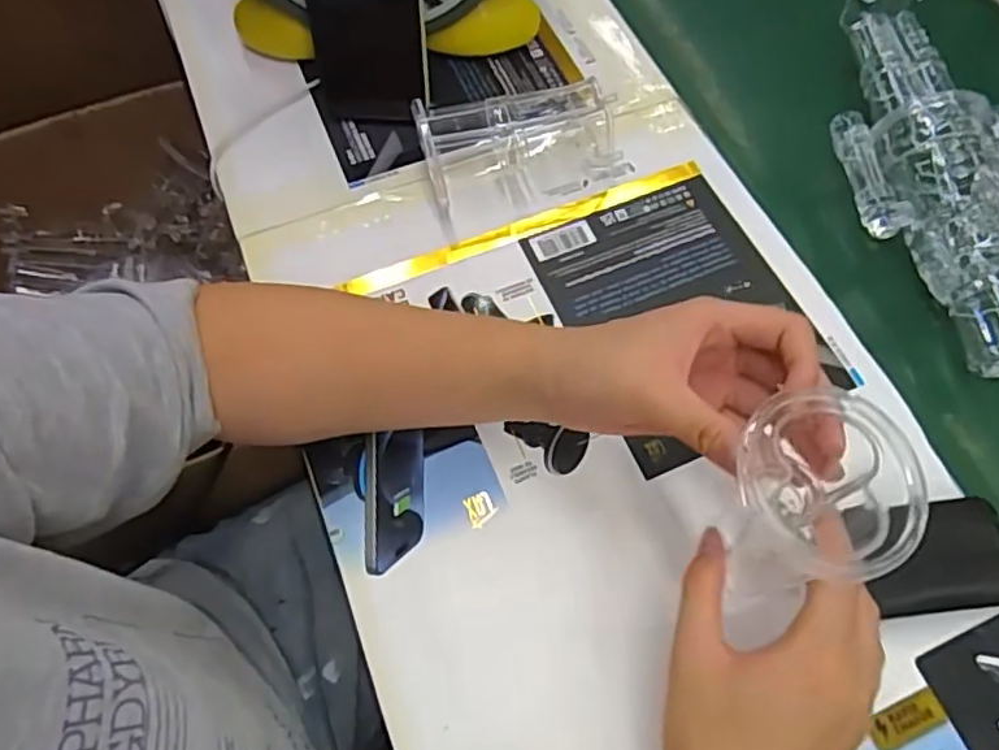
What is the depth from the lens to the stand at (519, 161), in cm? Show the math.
Edge pixels: (428, 176), (614, 131)
Real span parallel to the image plane ≈ 12.9 cm
Span in the image = √((614 - 428)² + (176 - 131)²) = 191 px
Focal length ≈ 730 px
Depth = focal length × real span / span in the image = 730 × 12.9 / 191 = 49.3 cm
